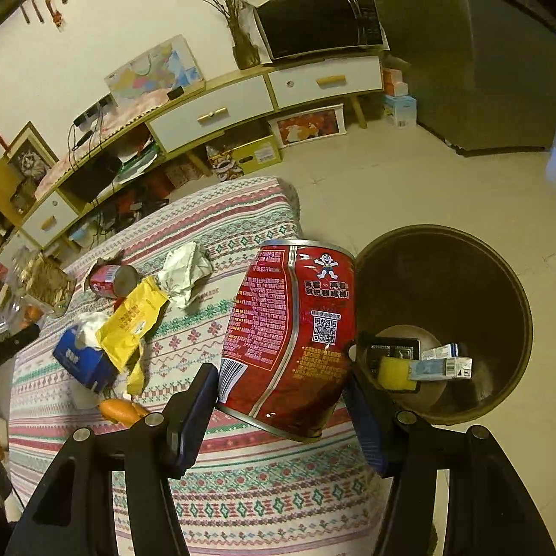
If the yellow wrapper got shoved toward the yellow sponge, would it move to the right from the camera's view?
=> yes
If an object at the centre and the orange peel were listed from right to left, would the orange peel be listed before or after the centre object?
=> after
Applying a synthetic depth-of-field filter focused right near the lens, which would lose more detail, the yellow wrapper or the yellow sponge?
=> the yellow sponge
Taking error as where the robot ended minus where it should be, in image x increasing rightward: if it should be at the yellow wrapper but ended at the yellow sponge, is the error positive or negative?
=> positive
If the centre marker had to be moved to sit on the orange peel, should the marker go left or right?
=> left
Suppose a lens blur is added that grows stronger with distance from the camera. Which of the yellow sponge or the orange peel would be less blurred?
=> the orange peel
